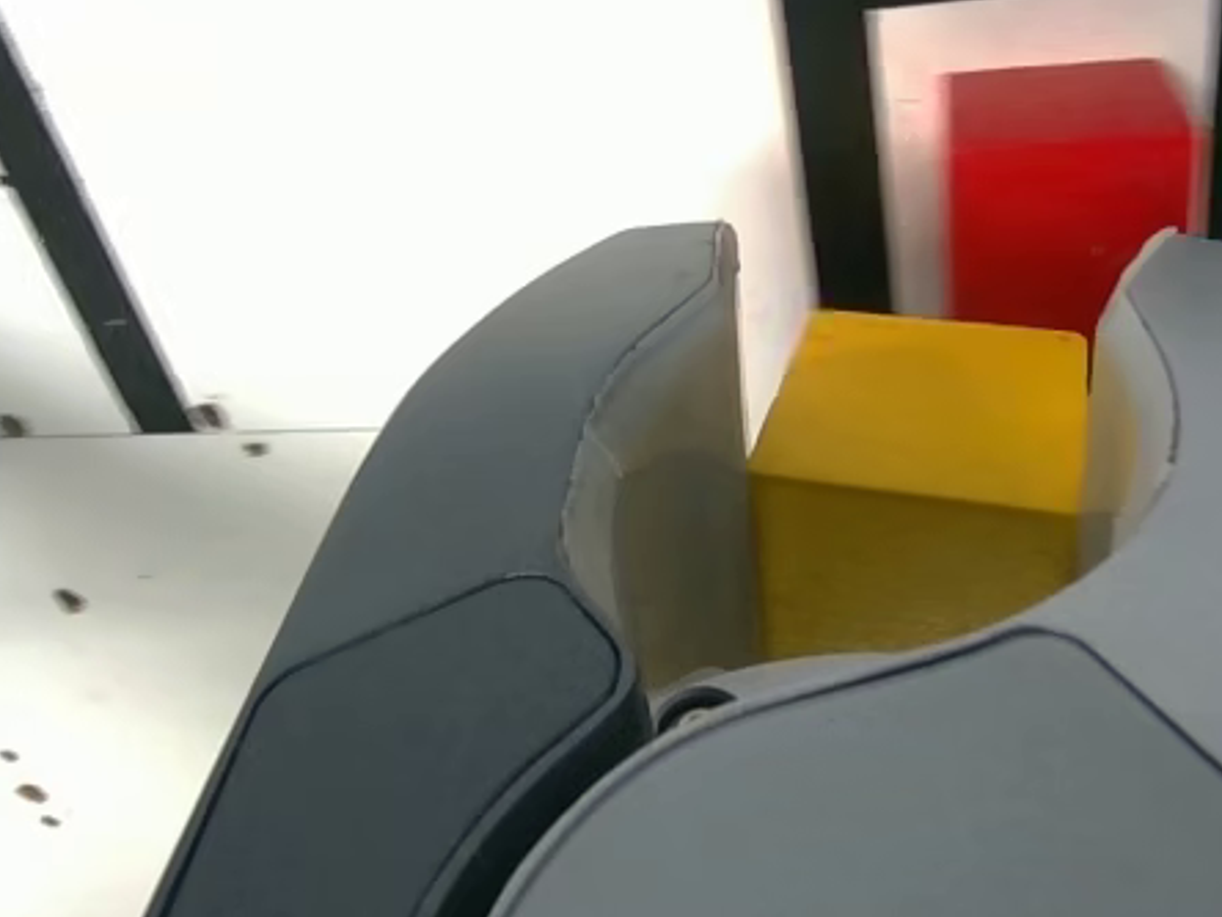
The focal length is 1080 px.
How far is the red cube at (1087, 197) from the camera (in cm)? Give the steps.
True span ≈ 4.0 cm
Edges: (947, 200), (1200, 195)
Span in pixels = √((1200 - 947)² + (200 - 195)²) = 253 px
Depth = focal length · true span / span in pixels = 1080 · 4.0 / 253 = 17.1 cm
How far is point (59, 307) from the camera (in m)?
0.273
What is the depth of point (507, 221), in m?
0.239
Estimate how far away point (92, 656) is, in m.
0.345
